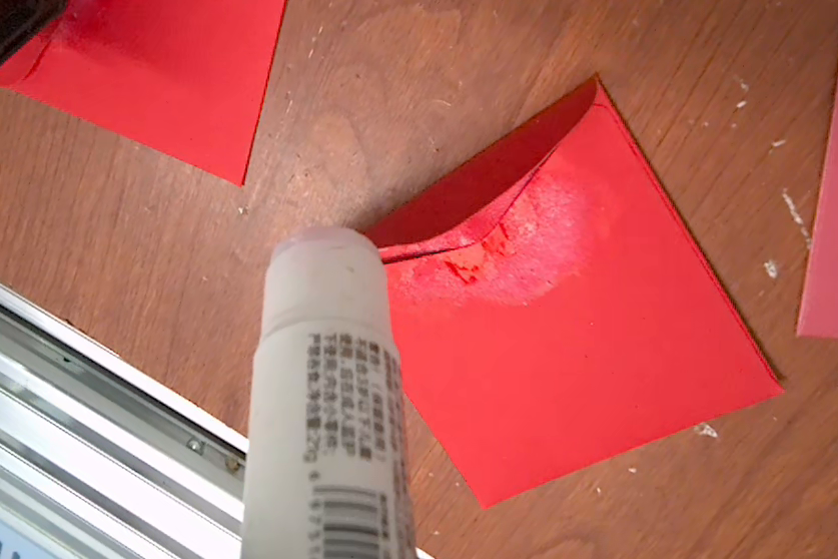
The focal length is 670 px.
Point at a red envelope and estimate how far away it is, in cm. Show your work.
Position in the image: (574, 343)
Edge pixels: (461, 167), (630, 449)
Size in the image = sqrt((630 - 461)**2 + (449 - 167)**2) = 329 px
True size ~ 10.8 cm
Distance = focal length * true size / size in the image = 670 * 10.8 / 329 = 22.0 cm
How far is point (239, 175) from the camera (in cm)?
24.3
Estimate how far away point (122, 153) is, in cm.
25.4
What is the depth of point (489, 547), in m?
0.258
